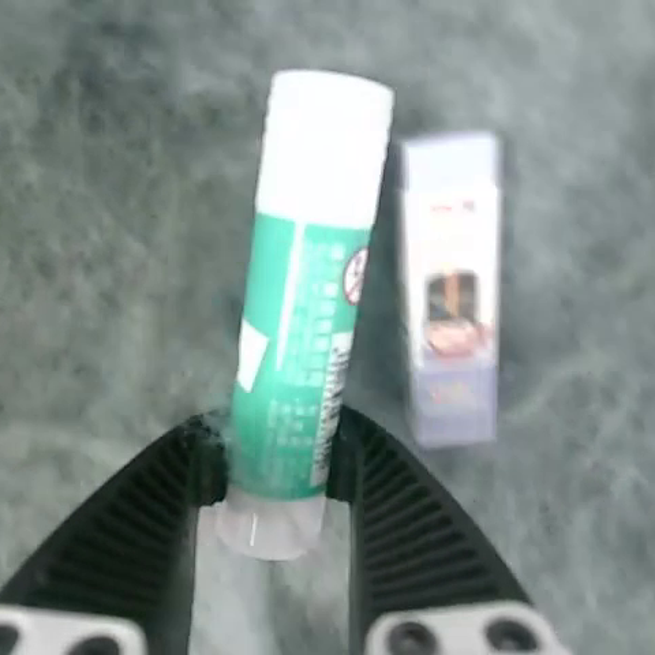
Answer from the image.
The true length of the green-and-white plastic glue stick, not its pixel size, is eighty-eight millimetres.
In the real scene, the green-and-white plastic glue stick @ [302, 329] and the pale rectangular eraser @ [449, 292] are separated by thirty millimetres, point to point.
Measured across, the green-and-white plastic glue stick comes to twenty millimetres.
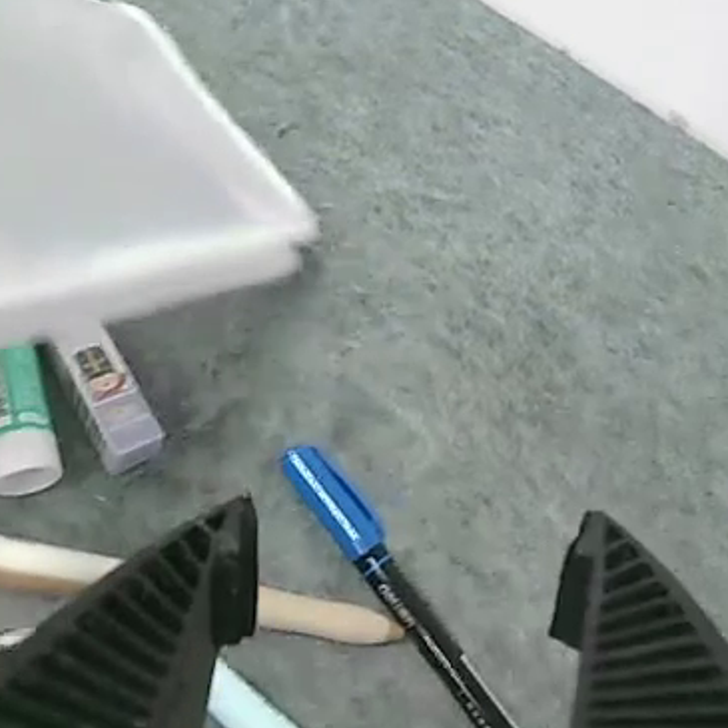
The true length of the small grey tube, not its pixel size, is forty-four millimetres.
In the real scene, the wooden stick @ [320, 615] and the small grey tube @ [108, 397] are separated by ninety millimetres, point to point.
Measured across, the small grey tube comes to nineteen millimetres.
